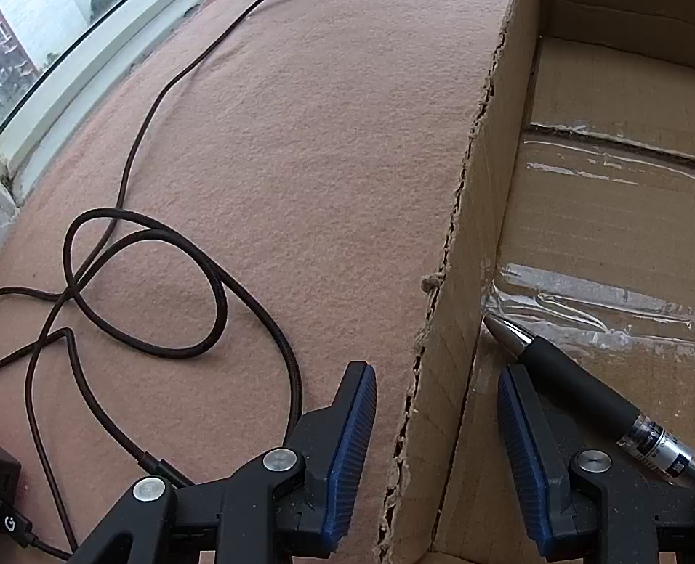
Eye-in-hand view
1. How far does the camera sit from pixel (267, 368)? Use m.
0.154 m
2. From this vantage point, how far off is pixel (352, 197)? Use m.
0.178 m
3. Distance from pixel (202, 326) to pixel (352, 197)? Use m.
0.079 m
